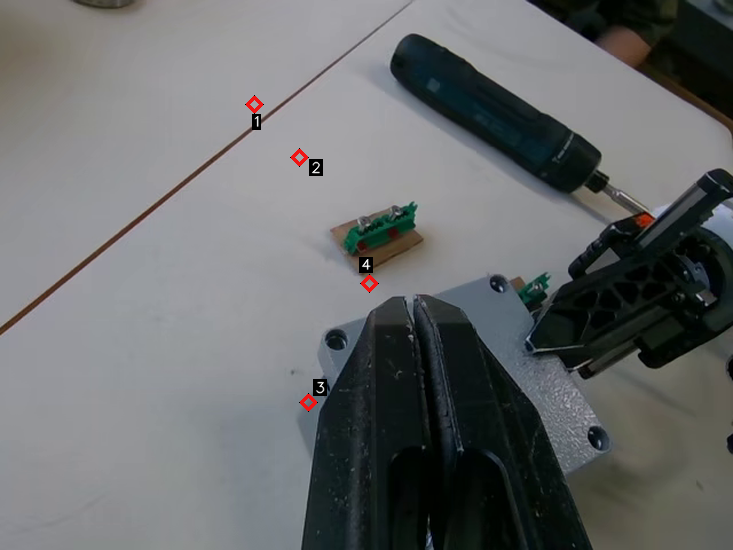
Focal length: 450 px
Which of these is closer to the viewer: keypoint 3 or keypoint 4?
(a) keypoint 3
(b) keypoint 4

a

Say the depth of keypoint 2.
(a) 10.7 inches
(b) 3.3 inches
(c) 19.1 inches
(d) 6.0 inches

a

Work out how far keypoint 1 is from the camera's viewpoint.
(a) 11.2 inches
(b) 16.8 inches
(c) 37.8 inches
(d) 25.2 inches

a

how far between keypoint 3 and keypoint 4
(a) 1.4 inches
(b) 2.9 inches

b

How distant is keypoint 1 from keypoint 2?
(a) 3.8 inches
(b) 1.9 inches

b

